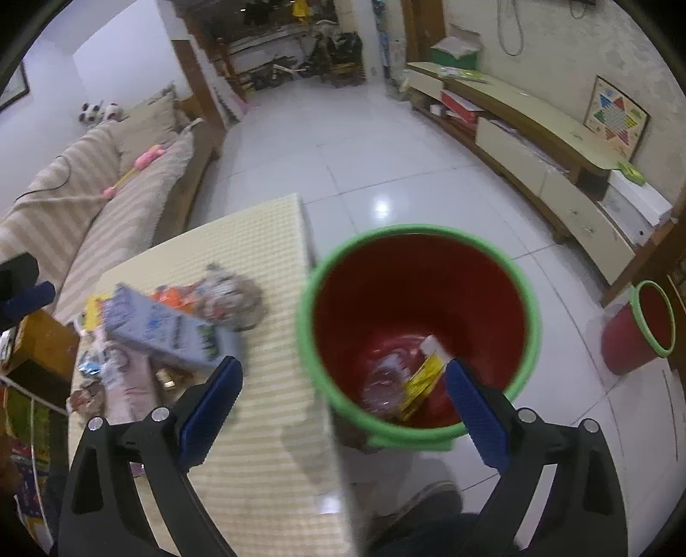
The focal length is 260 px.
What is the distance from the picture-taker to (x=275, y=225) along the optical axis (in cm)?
37.8

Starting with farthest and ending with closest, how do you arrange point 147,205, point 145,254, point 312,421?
point 147,205 → point 145,254 → point 312,421

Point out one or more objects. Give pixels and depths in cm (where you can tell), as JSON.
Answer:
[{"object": "shoe", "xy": [420, 501], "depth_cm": 42.8}, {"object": "striped sofa", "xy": [107, 232]}, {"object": "yellow wrapper", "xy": [424, 377]}, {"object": "blue-grey carton", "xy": [167, 325], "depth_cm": 20.1}, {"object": "low TV cabinet", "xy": [535, 142], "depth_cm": 69.1}, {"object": "smaller red bin", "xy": [639, 330]}]

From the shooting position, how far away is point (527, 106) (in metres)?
0.709

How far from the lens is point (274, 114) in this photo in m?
2.081

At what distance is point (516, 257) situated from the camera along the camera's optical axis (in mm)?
776

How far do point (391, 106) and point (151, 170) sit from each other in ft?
5.726

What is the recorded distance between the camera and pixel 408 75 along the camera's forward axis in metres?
1.346

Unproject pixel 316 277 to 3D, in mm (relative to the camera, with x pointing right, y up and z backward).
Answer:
(-27, 10, -271)

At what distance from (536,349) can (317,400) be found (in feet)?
0.690

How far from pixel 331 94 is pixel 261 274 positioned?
2.671 meters

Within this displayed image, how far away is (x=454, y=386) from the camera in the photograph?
0.094 meters

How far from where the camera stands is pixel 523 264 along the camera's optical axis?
75.7cm

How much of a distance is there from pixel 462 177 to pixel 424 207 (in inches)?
12.47

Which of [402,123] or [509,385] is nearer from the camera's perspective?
[509,385]

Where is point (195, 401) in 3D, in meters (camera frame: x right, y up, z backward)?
(-0.048, -0.037, -0.070)

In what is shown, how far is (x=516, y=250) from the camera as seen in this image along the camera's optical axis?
0.794 m

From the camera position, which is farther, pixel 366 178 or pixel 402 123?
pixel 402 123
